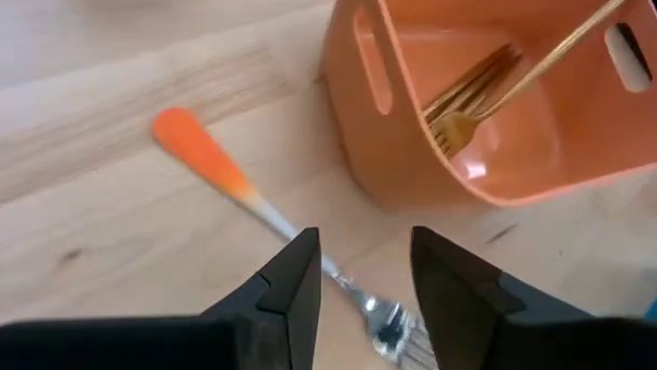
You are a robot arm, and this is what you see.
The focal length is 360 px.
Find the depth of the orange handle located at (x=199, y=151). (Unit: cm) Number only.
17.1
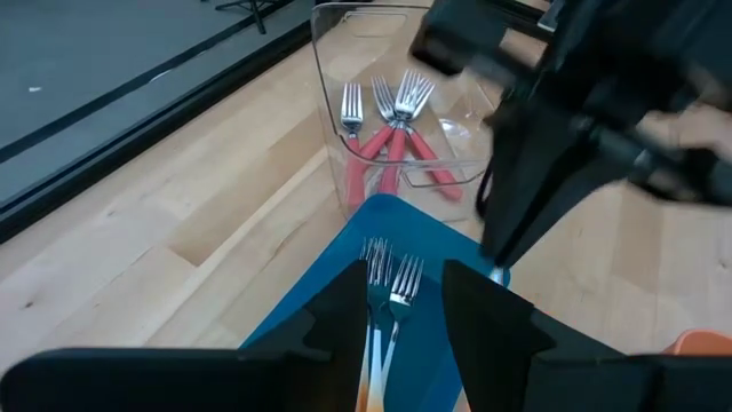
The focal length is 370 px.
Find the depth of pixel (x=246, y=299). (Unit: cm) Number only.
30.9
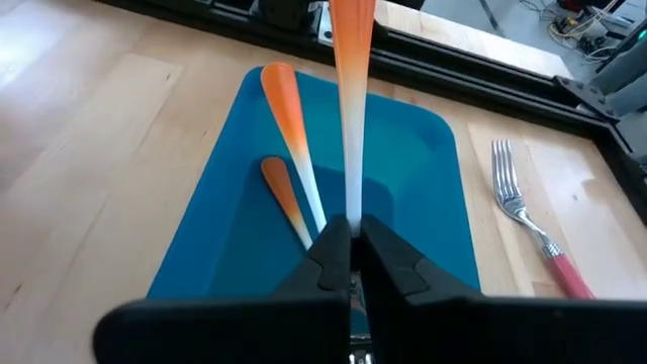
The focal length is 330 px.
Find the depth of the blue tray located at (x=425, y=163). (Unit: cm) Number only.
21.3
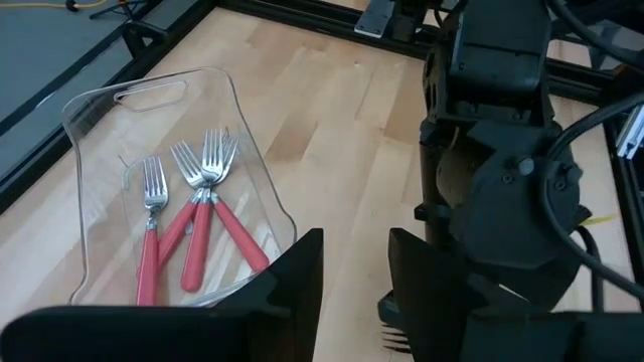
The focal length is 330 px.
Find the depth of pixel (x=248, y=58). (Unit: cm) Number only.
54.8
